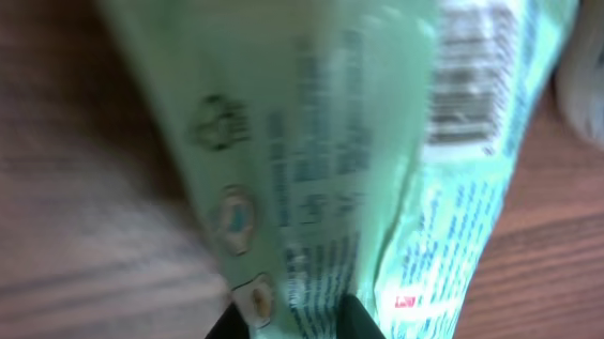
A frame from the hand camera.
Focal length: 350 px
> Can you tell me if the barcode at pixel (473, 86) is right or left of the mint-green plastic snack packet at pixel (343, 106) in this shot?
right
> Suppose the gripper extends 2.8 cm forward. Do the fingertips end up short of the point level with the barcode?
No
